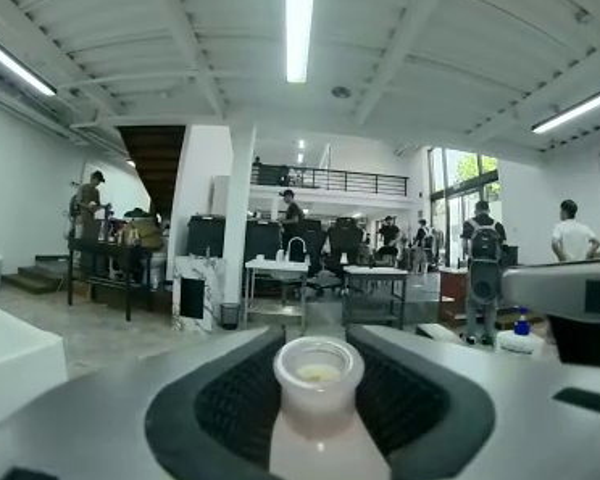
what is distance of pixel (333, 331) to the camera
About 3.16 m.
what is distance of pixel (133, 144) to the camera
About 3.86 m.
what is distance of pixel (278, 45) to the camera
About 1.97 m.
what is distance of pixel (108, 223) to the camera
About 3.21 m.
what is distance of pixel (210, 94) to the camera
About 2.60 m.
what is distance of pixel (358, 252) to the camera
About 3.70 m.
